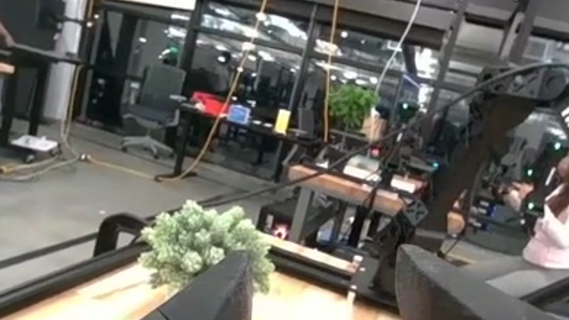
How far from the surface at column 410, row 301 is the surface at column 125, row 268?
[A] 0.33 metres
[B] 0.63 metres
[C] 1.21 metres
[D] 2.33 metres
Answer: [B] 0.63 metres
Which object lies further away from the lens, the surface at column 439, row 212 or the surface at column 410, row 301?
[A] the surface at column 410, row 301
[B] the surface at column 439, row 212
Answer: [B] the surface at column 439, row 212
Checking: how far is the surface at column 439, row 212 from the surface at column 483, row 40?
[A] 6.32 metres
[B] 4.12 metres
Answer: [B] 4.12 metres
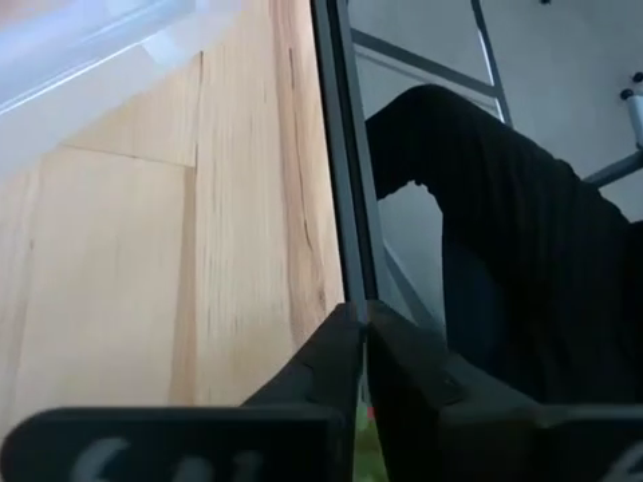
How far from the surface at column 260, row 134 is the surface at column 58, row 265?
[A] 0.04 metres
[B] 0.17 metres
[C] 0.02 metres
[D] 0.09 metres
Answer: [D] 0.09 metres
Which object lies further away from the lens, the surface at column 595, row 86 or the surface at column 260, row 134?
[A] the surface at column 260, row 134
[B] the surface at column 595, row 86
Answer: [B] the surface at column 595, row 86
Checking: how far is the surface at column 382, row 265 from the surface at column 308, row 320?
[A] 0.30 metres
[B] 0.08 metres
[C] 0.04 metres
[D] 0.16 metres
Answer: [C] 0.04 metres
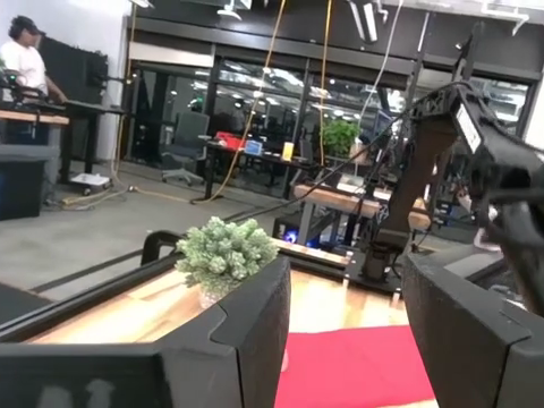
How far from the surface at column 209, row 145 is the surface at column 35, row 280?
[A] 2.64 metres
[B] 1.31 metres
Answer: [A] 2.64 metres
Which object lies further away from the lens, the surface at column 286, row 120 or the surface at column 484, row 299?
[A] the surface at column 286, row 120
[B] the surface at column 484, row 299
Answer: [A] the surface at column 286, row 120
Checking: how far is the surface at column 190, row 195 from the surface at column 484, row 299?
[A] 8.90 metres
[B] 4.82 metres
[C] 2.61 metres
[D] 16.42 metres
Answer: [B] 4.82 metres
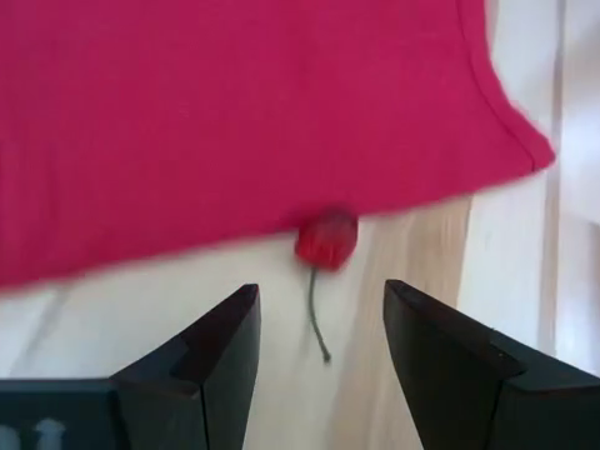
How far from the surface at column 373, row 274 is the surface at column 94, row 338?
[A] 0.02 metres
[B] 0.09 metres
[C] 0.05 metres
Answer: [B] 0.09 metres
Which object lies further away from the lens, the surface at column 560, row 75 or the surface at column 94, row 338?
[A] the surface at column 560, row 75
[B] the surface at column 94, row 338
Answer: [A] the surface at column 560, row 75
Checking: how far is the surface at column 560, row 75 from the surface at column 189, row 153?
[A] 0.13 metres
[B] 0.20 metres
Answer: [B] 0.20 metres
